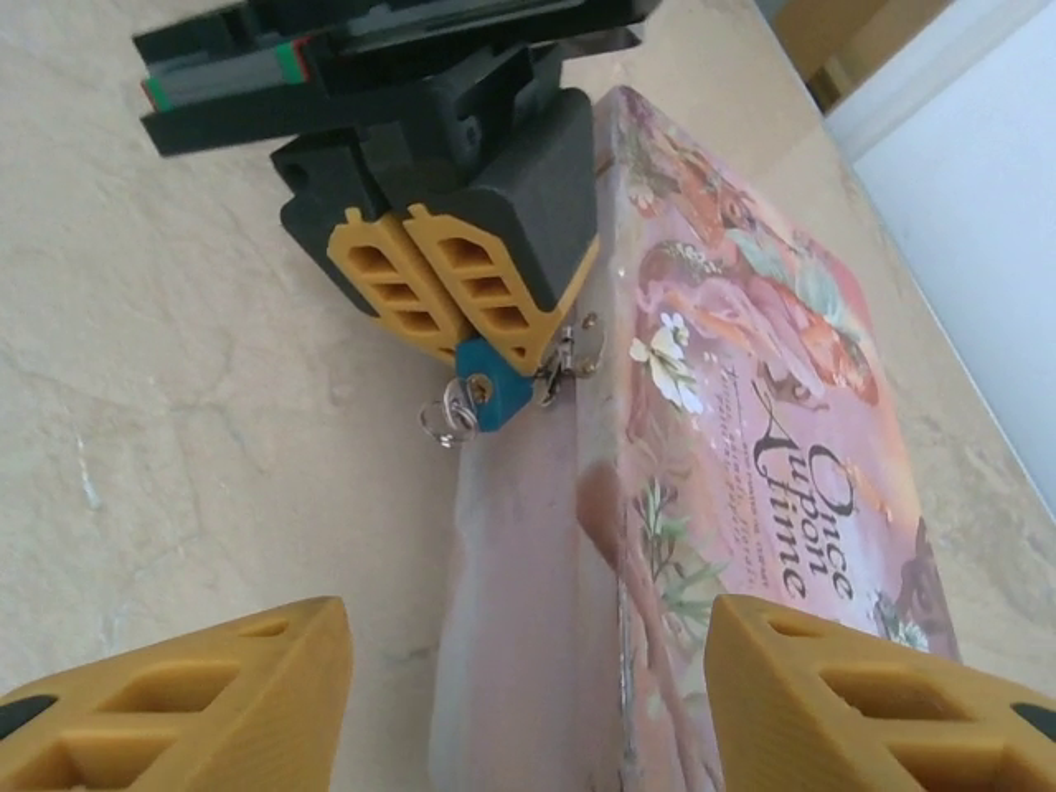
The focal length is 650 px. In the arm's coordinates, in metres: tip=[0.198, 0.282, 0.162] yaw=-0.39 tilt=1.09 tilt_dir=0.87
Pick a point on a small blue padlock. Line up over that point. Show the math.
Small blue padlock: pixel (490, 395)
Spot straight below the gripper: (296, 707)
Gap right in the picture ≈ 0.016 m
Gap up in the picture ≈ 0.069 m
Picture right, in the arm's axes = (cos(yaw), sin(yaw)) = (cos(-0.39), sin(-0.39)) = (0.925, -0.380)
Picture up, in the arm's axes = (-sin(yaw), cos(yaw)) = (0.380, 0.925)
Move = gap right · picture right + gap up · picture up = 0.016 · (0.925, -0.380) + 0.069 · (0.380, 0.925) = (0.041, 0.058) m
New position = tip + move = (0.198, 0.282) + (0.041, 0.058) = (0.239, 0.340) m
Length of the move = √(0.041² + 0.058²) = 0.071 m
Lined up before moving (within 0.02 m)? 0.071 ≥ 0.02, so no
